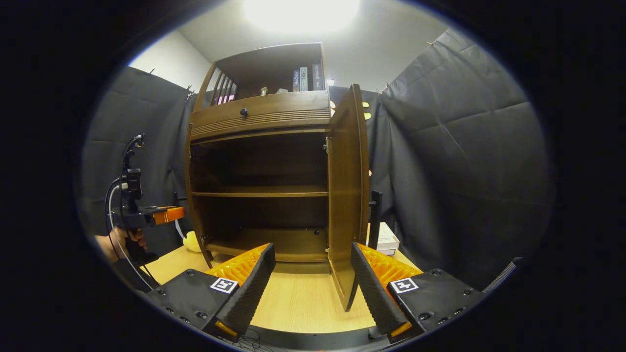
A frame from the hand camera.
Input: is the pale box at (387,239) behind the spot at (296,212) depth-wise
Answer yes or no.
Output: no
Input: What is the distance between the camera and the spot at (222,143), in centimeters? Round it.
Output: roughly 52 cm
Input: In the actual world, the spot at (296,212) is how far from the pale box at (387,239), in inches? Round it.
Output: roughly 20 in
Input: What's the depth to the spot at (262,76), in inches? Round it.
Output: roughly 29 in
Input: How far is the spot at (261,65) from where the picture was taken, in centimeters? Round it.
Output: roughly 62 cm
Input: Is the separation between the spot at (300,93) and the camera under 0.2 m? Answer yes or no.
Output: no
